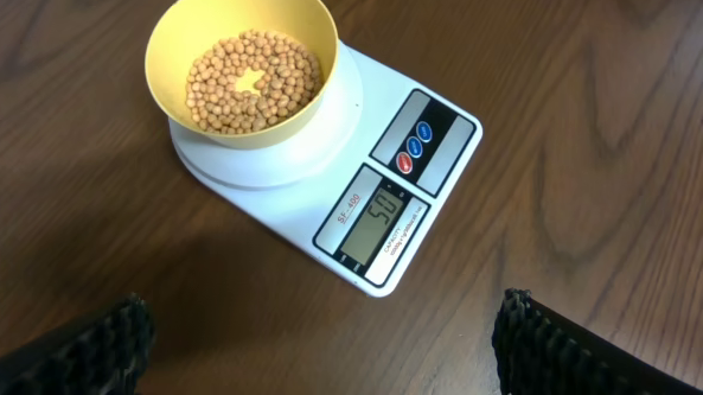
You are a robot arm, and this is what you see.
Compute the displacement from the fingertips to the small pale yellow bowl at (243,2) in the end-effector frame. I need it in centimeters. Digits only. Use signs: + is right and up and forward. Answer: (-5.7, 6.7, 22.2)
how far is the white rectangular digital scale at (345,188) in front of gripper along the direction its pointing
I need it in centimeters. Digits only. Answer: 16.5
In which lateral direction, left or right, does the white rectangular digital scale at (345,188) sit relative to the gripper? Answer: right
